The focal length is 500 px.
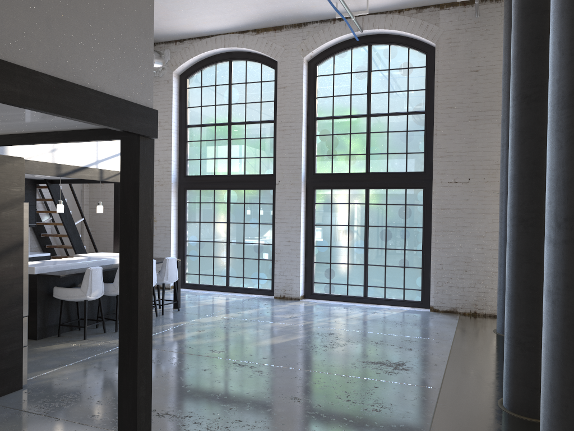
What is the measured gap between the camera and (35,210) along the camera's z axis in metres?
9.47

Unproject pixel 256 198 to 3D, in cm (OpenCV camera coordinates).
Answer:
(-64, -51, 1045)

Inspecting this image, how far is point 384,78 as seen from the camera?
30.9ft

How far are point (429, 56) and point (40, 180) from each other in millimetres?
7696

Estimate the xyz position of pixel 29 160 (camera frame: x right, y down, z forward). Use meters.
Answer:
(-3.60, -0.87, 6.95)

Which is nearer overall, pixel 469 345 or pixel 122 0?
pixel 122 0

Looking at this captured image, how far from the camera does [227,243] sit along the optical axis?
35.0ft

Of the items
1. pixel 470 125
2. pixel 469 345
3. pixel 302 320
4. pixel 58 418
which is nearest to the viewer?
pixel 58 418

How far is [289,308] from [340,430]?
16.6ft

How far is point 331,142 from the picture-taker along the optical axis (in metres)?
9.83

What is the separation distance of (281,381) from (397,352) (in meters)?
1.83

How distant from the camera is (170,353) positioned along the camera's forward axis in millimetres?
5953

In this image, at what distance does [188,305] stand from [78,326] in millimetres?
2719

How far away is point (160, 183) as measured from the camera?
36.0ft

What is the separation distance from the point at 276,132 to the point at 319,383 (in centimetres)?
603

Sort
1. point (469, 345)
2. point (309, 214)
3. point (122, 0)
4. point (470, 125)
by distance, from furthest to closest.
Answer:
point (309, 214)
point (470, 125)
point (469, 345)
point (122, 0)

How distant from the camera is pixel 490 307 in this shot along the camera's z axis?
8.48 m

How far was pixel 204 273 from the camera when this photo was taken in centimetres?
1094

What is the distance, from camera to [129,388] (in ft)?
10.9

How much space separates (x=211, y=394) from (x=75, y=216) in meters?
8.16

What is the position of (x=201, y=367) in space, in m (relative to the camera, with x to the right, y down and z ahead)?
(-0.94, 1.58, 5.46)

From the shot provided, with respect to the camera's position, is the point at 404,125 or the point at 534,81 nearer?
the point at 534,81

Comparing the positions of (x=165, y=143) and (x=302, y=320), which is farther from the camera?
(x=165, y=143)
